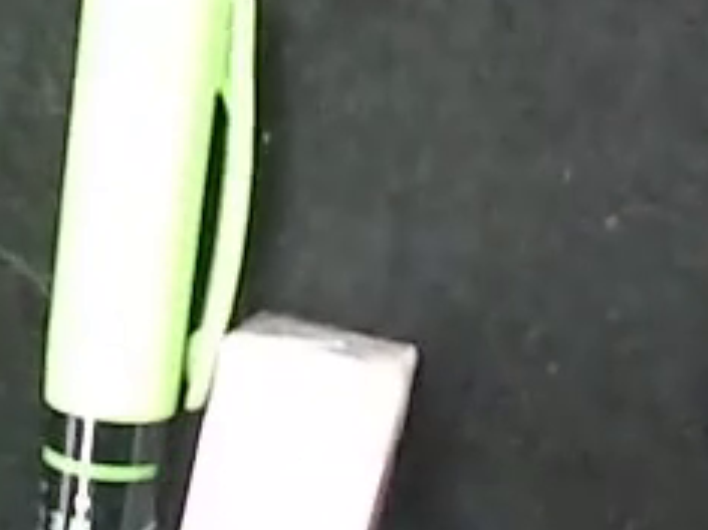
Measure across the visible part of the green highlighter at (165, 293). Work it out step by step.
True size ≈ 1.6 cm
Edge pixels: (51, 282), (234, 301)
Apparent size = √((234 - 51)² + (301 - 282)²) = 184 px
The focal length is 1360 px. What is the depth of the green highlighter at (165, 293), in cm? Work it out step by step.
Depth = focal length × true size / apparent size = 1360 × 1.6 / 184 = 11.8 cm
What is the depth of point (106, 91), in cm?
11.7
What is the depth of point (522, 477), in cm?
13.5
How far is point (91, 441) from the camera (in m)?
0.125
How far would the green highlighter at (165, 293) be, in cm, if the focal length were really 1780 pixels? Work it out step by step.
Depth = focal length × true size / apparent size = 1780 × 1.6 / 184 = 15.5 cm
